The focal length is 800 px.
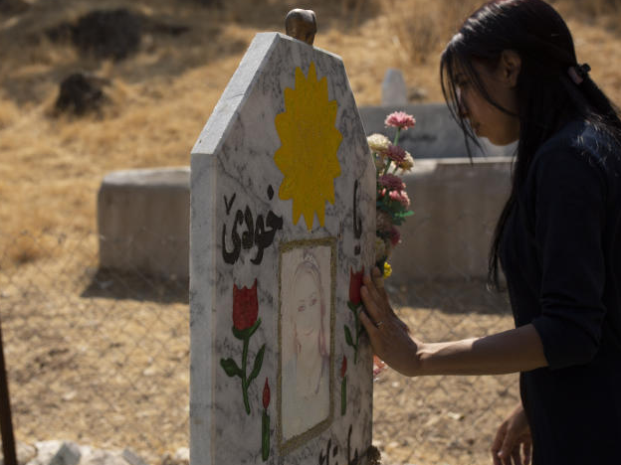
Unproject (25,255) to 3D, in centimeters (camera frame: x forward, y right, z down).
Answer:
(690, -249, 20)

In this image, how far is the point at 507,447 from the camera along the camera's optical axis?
1.84 m

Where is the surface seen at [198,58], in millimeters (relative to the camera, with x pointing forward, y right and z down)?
(14650, -2047, -3186)

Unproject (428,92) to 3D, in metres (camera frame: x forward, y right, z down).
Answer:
(11.68, 1.70, -2.02)

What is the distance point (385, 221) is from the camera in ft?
6.91

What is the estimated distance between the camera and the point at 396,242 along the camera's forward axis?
2148 mm

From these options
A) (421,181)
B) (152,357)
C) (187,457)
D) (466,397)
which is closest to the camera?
(187,457)

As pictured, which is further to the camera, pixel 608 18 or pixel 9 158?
pixel 608 18

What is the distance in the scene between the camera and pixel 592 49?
13.1 metres

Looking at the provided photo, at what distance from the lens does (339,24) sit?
16.4 m

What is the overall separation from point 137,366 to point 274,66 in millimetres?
3594

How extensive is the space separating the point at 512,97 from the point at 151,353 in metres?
3.90

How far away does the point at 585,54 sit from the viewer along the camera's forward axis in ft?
42.3

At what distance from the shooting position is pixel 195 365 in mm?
1372

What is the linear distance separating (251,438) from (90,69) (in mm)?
14420

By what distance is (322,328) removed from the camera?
179 cm

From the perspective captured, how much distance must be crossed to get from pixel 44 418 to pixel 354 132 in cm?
303

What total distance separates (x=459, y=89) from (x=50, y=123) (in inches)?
439

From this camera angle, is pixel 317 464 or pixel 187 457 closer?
pixel 317 464

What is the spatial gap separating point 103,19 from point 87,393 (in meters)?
13.3

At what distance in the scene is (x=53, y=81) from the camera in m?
13.9

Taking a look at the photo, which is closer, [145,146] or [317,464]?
[317,464]

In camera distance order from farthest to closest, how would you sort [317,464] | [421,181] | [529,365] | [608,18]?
[608,18], [421,181], [317,464], [529,365]
